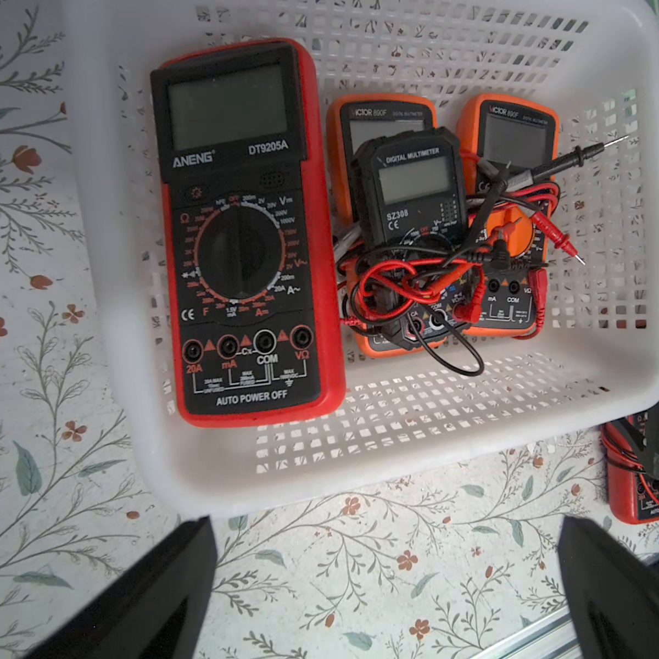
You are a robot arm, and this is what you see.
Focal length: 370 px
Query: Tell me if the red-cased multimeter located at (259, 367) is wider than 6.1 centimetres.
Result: Yep.
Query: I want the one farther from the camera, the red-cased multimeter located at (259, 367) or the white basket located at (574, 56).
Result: white basket
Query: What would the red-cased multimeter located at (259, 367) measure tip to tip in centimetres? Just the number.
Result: 18.2
